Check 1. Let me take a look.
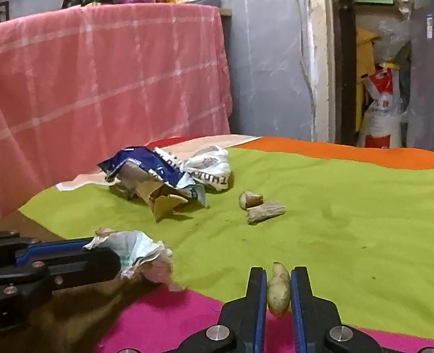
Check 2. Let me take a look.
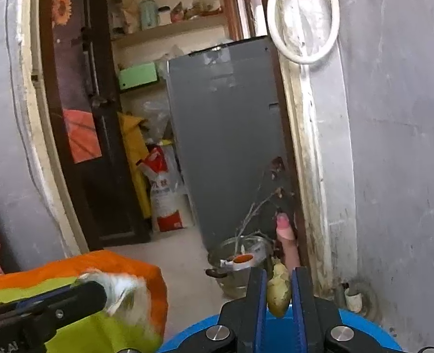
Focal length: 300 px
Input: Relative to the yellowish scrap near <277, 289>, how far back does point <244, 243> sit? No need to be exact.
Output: 970 mm
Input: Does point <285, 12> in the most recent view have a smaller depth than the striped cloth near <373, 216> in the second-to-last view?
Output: no
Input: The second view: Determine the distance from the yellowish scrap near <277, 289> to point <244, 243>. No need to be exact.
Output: 994 mm
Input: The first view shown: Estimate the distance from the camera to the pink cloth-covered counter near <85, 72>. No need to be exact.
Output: 380 mm
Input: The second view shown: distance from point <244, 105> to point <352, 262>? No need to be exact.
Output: 683 mm
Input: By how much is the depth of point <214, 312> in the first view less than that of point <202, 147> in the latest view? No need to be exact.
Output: 957 mm
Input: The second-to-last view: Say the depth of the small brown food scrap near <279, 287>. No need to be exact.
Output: 111 mm
